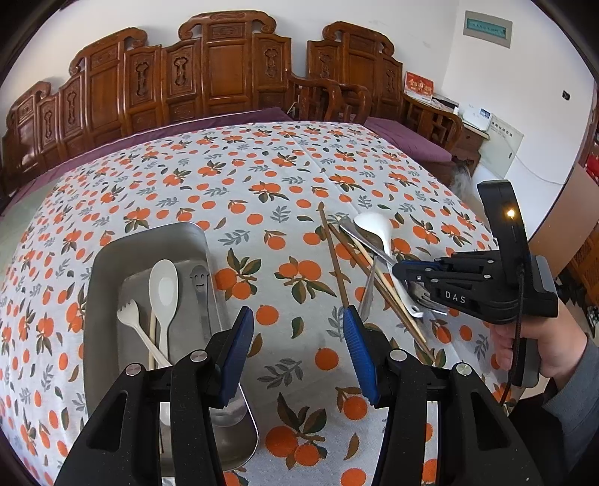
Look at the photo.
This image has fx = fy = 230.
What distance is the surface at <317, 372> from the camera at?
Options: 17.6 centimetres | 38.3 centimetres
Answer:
17.6 centimetres
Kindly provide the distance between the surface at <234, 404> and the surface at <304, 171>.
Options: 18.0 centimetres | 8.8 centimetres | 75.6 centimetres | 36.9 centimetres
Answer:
36.9 centimetres
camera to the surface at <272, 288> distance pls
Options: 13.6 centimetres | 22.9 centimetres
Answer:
22.9 centimetres
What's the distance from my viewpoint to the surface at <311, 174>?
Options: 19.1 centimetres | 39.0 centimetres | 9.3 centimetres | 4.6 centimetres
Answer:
39.0 centimetres
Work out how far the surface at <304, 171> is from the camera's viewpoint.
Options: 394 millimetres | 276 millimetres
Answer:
394 millimetres
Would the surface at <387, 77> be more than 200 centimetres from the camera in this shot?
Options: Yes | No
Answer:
No
